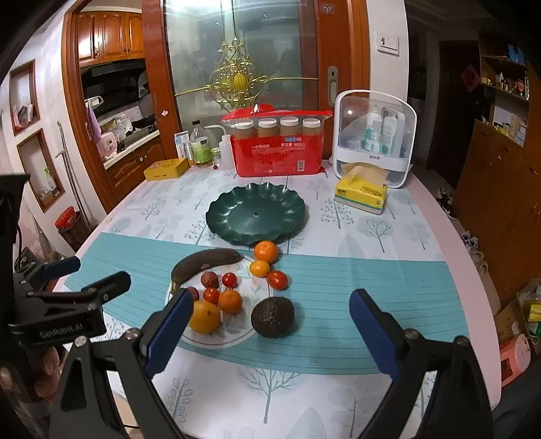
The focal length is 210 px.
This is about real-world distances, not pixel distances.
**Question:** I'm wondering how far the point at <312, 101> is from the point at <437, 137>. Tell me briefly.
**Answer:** About 278.2 cm apart.

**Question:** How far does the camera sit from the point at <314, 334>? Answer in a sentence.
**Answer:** The depth is 28.6 cm.

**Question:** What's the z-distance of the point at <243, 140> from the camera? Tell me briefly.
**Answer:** Maybe 56.9 cm.

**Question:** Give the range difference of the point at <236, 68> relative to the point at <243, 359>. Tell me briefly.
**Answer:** Just about 33.6 cm.

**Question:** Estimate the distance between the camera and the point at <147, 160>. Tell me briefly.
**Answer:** 157.0 cm.

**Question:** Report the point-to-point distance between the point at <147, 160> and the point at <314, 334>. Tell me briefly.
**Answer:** approx 194.3 cm

